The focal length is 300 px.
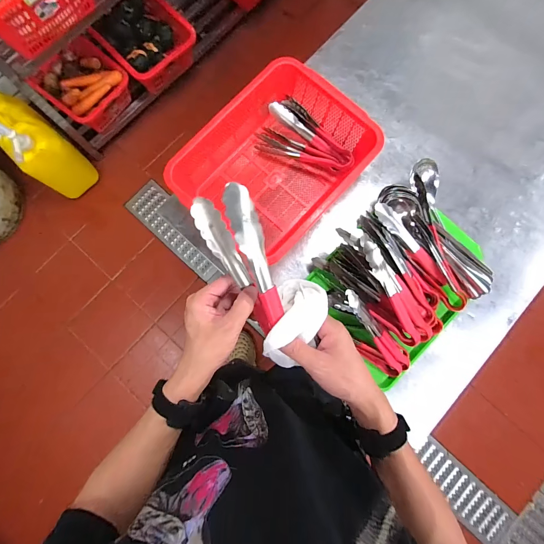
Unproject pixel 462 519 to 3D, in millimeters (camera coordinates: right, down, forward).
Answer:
(954, 1236, 1520)

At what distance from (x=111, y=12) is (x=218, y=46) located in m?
0.57

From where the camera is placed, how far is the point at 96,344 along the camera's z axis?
1.53 metres

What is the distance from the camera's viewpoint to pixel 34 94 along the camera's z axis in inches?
48.97

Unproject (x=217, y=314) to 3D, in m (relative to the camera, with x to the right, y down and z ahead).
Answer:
(-0.065, 0.052, 0.367)

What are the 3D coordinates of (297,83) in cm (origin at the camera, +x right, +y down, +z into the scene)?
(5.7, -42.2, 67.9)

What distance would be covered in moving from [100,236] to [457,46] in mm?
1625

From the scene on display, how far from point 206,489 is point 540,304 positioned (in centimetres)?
222.2

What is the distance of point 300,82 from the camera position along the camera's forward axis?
2.207 ft

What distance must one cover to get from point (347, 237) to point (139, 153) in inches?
52.94

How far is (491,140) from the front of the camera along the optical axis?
29.01 inches

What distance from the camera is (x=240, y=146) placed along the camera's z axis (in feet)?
2.41

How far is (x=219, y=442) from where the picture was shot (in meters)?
0.40

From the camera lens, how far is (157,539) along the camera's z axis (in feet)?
0.78

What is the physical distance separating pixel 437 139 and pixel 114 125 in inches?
55.88

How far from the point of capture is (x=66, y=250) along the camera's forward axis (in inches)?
58.57

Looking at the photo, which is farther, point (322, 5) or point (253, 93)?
point (322, 5)

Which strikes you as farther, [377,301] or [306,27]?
[306,27]

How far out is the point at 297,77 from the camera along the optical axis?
2.198 feet

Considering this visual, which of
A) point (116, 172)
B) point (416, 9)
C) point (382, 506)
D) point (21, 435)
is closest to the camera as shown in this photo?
point (382, 506)

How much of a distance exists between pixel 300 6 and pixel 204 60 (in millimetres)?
593

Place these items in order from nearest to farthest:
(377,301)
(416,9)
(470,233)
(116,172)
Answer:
(377,301) < (470,233) < (416,9) < (116,172)

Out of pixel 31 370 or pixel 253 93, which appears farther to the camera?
pixel 31 370
